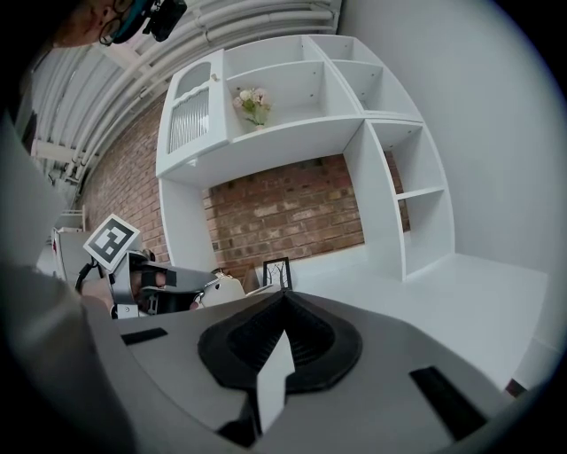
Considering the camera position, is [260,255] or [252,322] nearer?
[252,322]

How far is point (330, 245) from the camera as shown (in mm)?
632

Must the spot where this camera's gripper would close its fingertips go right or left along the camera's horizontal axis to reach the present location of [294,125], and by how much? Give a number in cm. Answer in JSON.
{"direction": "right", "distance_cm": 3.3}

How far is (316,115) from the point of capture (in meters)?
0.543

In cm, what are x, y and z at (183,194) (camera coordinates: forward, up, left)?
(46.4, 12.9, 41.5)

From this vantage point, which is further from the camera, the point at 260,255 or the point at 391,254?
the point at 260,255

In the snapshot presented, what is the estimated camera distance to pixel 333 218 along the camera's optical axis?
62.7 centimetres

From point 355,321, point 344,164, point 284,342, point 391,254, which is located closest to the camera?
point 355,321

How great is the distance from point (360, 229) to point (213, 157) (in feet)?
2.273

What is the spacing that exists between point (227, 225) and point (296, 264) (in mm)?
404

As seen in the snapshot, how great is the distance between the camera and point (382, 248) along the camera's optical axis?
0.411m

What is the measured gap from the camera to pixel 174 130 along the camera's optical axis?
0.339 metres

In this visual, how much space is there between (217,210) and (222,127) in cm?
44.7

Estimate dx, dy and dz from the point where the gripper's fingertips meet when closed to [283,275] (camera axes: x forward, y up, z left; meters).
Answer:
(0.410, -0.144, 0.002)

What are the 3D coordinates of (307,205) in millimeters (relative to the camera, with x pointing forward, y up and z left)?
(634, 101, -109)

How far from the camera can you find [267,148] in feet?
1.341

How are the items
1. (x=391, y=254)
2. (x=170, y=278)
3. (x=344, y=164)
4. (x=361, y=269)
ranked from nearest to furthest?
(x=170, y=278)
(x=391, y=254)
(x=361, y=269)
(x=344, y=164)

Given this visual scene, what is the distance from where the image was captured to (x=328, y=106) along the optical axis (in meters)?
0.450

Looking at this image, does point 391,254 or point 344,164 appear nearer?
point 391,254

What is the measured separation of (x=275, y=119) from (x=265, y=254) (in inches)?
26.88

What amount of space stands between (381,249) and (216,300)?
1.675 ft

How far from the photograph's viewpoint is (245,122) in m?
0.472

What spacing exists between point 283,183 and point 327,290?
50.3 centimetres

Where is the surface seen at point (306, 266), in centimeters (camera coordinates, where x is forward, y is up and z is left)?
(56.4, -17.5, -9.1)

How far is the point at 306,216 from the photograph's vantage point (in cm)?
63.7

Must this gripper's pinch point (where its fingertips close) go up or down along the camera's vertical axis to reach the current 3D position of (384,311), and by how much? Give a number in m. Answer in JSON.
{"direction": "down", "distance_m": 0.148}

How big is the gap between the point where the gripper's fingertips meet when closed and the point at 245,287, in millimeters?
392
